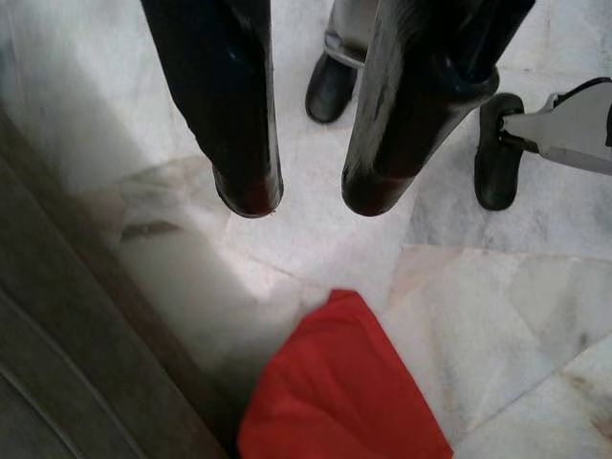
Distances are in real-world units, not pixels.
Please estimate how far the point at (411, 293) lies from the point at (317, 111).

33.8 cm

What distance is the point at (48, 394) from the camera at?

27.2 cm

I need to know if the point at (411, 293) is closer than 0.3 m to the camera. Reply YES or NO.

NO

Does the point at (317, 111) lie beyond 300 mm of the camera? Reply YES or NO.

YES

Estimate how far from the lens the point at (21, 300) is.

29.8 cm

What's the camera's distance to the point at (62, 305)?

32.9 cm

